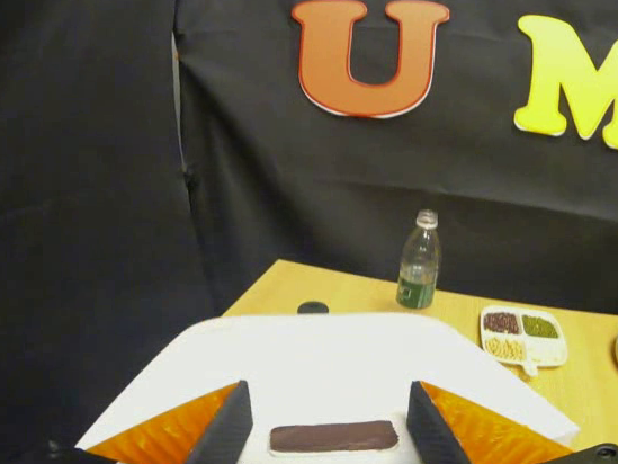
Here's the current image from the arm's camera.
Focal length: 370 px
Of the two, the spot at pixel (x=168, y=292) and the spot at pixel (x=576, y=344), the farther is the spot at pixel (x=168, y=292).
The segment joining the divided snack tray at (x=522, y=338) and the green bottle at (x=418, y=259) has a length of 231mm.
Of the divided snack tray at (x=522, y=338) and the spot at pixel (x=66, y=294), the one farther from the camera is the spot at pixel (x=66, y=294).
